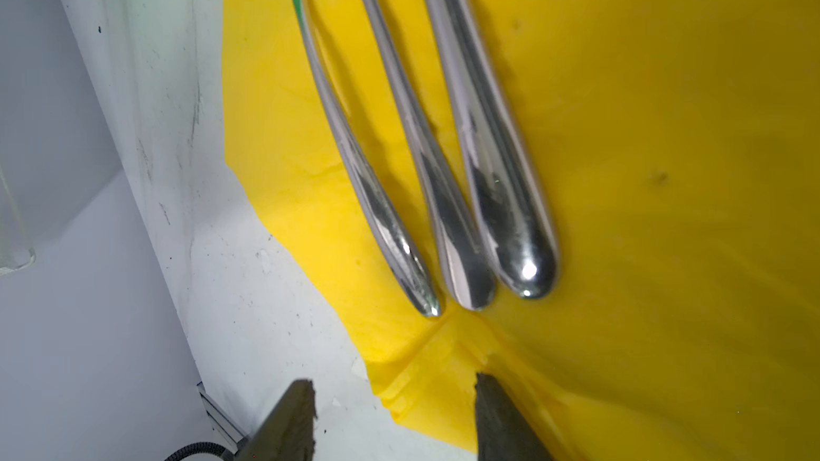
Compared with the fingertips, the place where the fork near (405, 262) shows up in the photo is higher.
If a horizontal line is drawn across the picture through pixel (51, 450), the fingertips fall above it.
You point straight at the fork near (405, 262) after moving 6 millimetres to the right and 22 millimetres up.
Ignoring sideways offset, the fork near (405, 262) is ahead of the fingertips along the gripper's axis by 24 millimetres.
